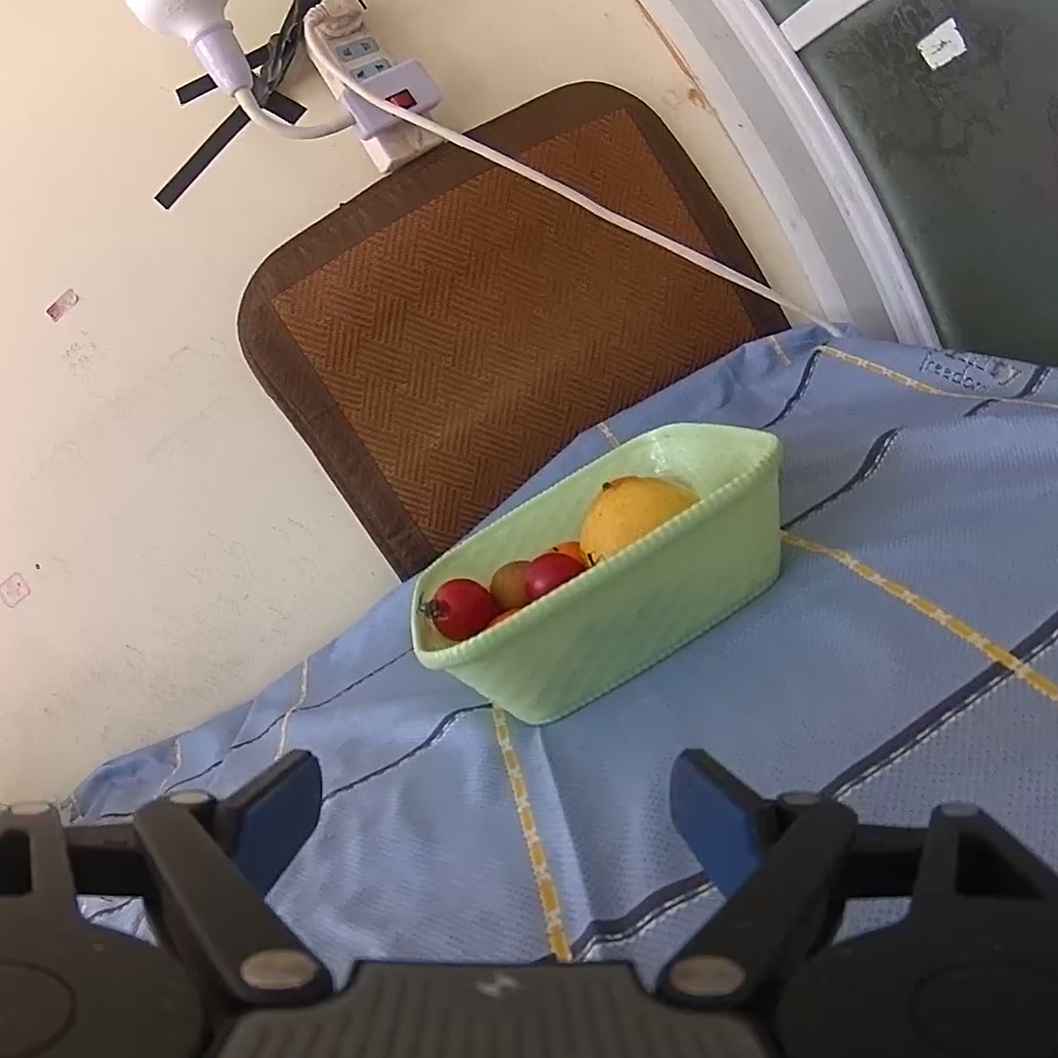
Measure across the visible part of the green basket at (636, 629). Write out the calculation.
Actual span ≈ 15.3 cm
Edge pixels: (444, 671), (781, 466)
Span in pixels = √((781 - 444)² + (671 - 466)²) = 394 px
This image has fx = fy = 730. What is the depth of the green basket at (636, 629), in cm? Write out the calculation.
Distance = focal length · actual span / span in pixels = 730 · 15.3 / 394 = 28.3 cm
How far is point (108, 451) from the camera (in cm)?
54.5
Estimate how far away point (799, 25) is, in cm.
34.7
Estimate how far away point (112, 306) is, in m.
0.509
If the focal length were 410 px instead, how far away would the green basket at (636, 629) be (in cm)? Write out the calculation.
Distance = focal length · actual span / span in pixels = 410 · 15.3 / 394 = 15.9 cm
